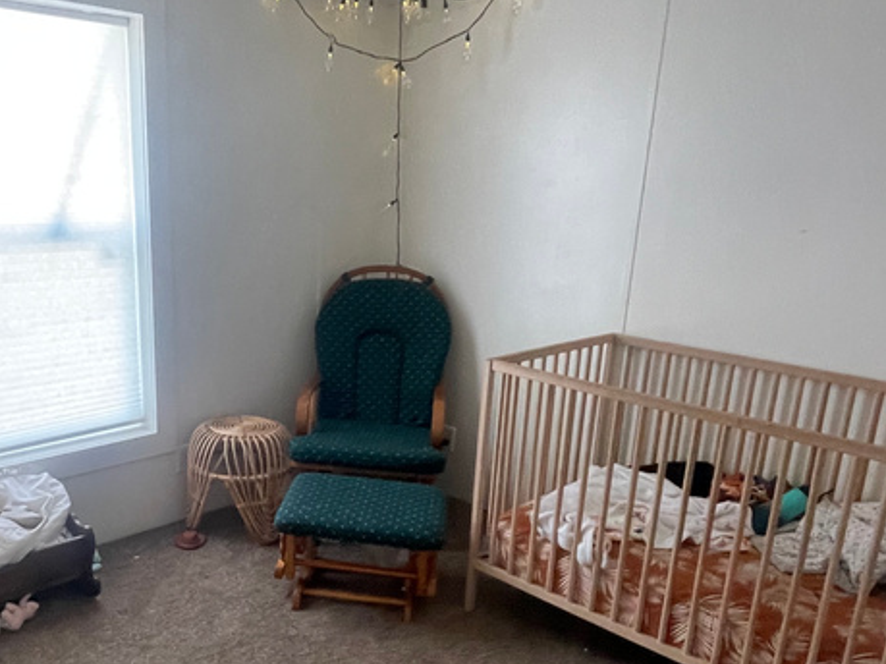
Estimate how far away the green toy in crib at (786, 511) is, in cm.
228.3
